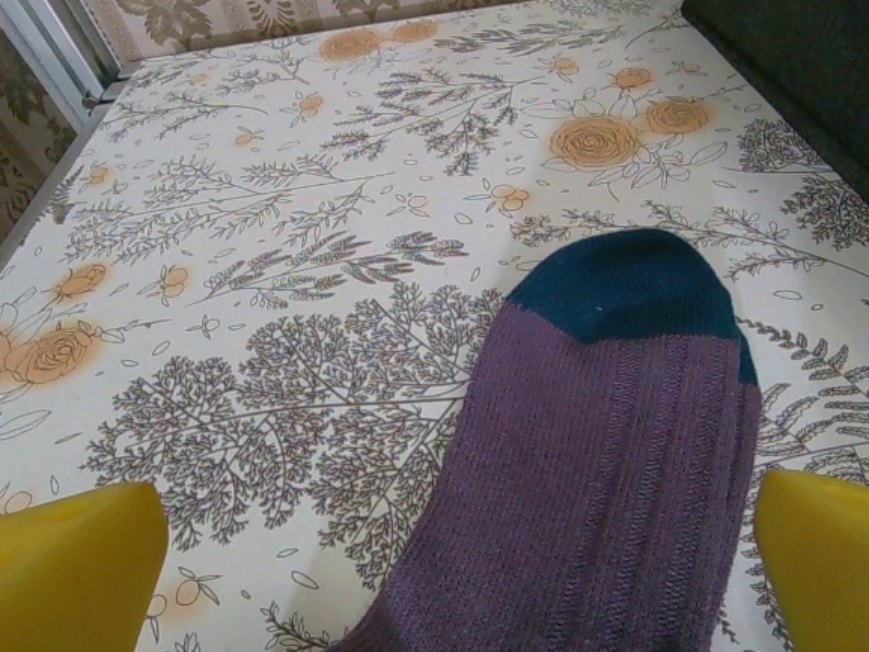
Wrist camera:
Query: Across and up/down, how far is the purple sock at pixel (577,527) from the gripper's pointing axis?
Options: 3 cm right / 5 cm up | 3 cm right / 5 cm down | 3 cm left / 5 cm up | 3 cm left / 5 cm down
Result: 3 cm right / 5 cm down
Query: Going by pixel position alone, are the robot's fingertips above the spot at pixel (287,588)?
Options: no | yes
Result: yes
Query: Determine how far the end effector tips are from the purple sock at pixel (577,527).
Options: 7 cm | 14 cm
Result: 7 cm
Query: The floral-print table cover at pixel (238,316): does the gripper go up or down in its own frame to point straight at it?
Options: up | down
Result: down
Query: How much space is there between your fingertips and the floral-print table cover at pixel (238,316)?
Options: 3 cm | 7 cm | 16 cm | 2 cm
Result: 16 cm
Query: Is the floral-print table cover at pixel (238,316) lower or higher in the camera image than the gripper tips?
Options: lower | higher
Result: higher
